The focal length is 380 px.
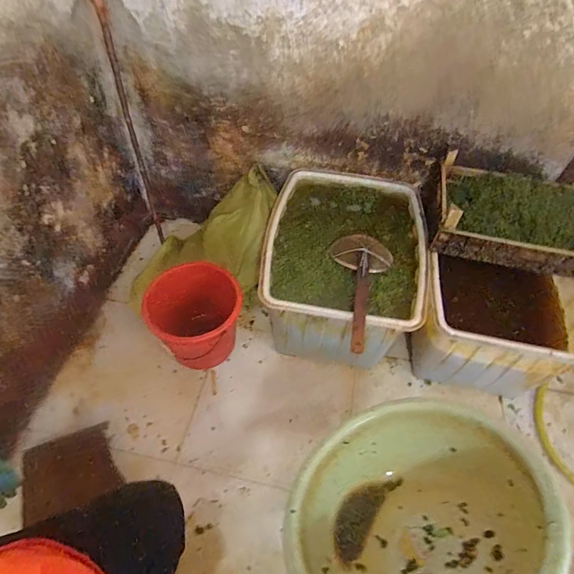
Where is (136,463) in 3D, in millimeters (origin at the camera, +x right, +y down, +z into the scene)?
(-532, 622, 1342)

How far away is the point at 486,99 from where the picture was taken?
1.322m

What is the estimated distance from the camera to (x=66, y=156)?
4.379ft

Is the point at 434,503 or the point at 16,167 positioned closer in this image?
the point at 434,503

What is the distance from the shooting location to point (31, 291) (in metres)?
1.314

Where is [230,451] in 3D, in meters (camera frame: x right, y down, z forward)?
(-0.206, 0.595, 1.377)

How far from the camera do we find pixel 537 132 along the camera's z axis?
135.9cm

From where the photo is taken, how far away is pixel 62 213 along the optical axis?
137.8 centimetres

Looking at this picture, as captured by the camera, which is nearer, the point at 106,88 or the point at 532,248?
the point at 532,248

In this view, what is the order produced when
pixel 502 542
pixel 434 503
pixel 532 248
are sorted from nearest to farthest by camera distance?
1. pixel 502 542
2. pixel 434 503
3. pixel 532 248

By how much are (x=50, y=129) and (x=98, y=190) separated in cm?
33.2

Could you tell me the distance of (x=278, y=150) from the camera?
1.618m

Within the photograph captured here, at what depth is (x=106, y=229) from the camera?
1643 millimetres

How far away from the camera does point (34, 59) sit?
1137mm

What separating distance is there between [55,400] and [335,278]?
3.843 feet

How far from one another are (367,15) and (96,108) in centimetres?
100.8

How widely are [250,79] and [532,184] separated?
1140mm

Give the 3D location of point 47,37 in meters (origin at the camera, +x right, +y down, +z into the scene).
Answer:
(-0.740, -0.771, 1.174)

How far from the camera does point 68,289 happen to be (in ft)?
4.904

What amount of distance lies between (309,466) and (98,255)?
1.348m

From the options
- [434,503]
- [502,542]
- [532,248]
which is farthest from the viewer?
[532,248]

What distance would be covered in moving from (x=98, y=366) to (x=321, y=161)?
1256mm

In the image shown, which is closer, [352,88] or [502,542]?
[502,542]
